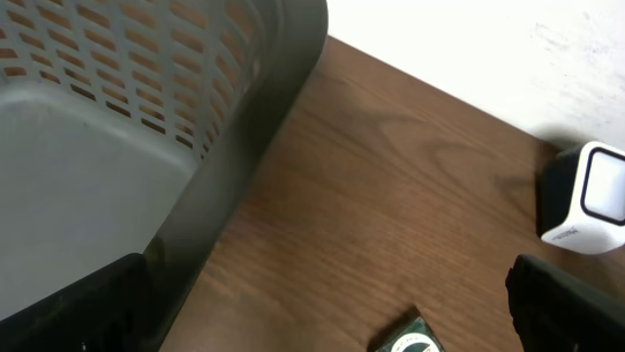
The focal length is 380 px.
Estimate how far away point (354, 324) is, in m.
0.377
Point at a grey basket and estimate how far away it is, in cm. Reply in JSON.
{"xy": [138, 42], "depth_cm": 25.2}
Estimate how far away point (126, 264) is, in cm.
8.8
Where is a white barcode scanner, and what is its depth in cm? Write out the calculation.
Location: (592, 173)
Edges: (579, 251), (596, 142)
Apparent size = √((596 - 579)² + (251 - 142)²) = 110 px
Actual size ≈ 14.0 cm
Depth = focal length · actual size / apparent size = 380 · 14.0 / 110 = 48.4 cm
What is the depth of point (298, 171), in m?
0.430
